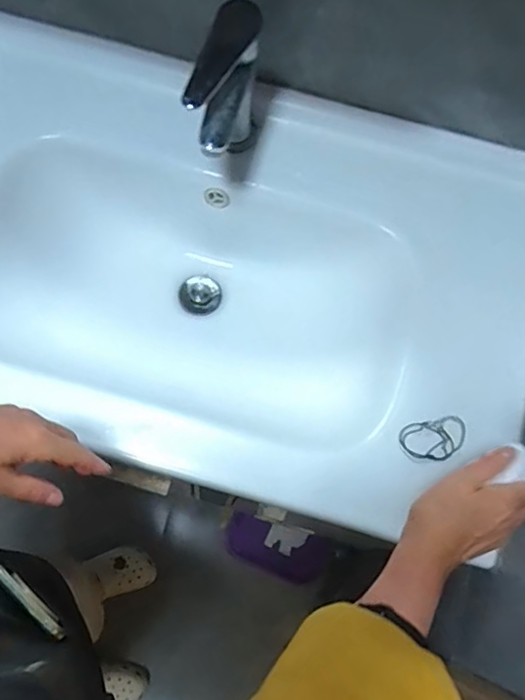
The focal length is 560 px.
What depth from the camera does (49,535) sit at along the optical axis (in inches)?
47.91

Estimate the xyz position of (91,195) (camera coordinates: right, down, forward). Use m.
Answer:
(-0.213, -0.183, 0.705)

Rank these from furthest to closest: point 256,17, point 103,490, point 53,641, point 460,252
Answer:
1. point 103,490
2. point 460,252
3. point 256,17
4. point 53,641

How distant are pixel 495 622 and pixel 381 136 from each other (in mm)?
541

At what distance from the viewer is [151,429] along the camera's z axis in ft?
1.88

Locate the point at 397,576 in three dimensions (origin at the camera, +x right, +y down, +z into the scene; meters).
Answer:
(0.100, 0.173, 0.410)

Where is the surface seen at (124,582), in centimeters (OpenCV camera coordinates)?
(-30.6, 52.0, 116.4)

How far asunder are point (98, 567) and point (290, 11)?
105.5 cm

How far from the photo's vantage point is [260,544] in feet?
3.52

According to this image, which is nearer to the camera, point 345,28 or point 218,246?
point 345,28

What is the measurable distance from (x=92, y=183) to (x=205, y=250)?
6.28 inches

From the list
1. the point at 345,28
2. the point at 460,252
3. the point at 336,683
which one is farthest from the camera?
the point at 460,252

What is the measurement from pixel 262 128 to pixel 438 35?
202mm

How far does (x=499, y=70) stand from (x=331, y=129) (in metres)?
0.17

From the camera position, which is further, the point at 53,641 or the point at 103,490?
the point at 103,490

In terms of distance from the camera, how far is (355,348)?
729 mm

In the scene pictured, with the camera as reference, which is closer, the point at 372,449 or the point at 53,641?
the point at 53,641

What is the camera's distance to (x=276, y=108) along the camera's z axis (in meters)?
0.69

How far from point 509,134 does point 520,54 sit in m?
0.10

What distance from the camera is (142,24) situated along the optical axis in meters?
0.71

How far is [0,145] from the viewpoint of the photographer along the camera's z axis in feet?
2.19

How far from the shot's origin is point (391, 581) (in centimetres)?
40.9

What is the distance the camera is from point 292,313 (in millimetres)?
755
